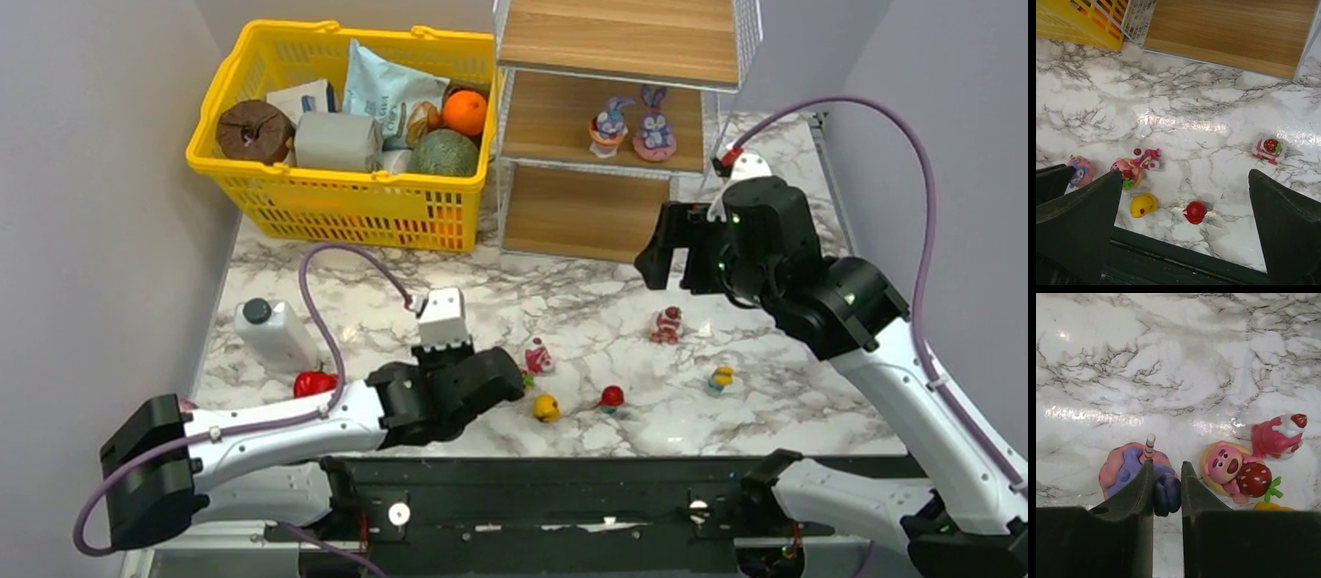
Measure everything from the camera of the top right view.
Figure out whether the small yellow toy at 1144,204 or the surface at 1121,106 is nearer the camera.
The small yellow toy at 1144,204
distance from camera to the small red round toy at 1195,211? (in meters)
Roughly 0.378 m
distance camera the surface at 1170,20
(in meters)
Roughly 0.452 m
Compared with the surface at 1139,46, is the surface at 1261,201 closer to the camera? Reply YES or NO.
YES
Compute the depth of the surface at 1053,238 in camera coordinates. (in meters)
Roughly 0.080 m
